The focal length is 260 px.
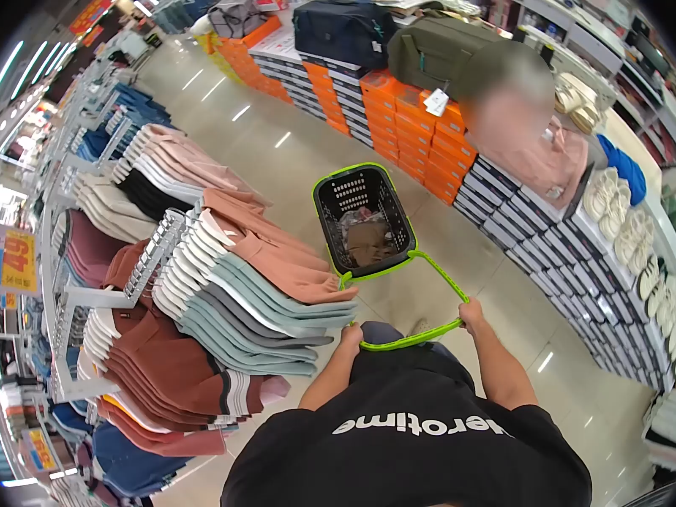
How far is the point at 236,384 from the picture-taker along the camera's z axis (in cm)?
50.4

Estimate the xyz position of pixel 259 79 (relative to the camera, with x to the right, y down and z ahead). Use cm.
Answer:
(-74.0, -165.2, 195.6)

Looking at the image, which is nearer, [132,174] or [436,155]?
[132,174]

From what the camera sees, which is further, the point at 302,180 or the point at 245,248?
the point at 302,180

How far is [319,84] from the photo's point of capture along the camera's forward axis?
1300mm

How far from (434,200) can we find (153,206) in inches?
57.89

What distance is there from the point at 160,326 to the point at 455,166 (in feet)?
4.117

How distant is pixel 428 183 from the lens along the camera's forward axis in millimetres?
1461

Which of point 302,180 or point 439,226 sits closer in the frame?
point 439,226

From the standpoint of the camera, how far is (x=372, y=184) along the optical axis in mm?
1440

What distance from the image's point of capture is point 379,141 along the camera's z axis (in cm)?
151.2

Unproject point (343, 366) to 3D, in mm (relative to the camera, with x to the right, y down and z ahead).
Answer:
(12, 260, 556)

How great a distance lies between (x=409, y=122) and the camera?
1069mm

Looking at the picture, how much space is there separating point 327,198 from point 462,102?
0.821 m

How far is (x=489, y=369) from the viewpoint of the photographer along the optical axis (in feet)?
1.389

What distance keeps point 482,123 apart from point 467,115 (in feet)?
0.219

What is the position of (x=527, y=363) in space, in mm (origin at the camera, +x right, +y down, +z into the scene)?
(1161, 646, 1156)

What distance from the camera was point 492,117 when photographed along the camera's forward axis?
2.272 ft

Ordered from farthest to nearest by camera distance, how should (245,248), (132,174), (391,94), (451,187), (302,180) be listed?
(302,180) > (451,187) > (391,94) > (132,174) > (245,248)

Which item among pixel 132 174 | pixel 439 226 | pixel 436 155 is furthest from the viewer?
pixel 439 226

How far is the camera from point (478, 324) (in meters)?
0.545

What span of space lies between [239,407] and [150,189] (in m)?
0.739

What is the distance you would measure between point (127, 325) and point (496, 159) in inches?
45.68
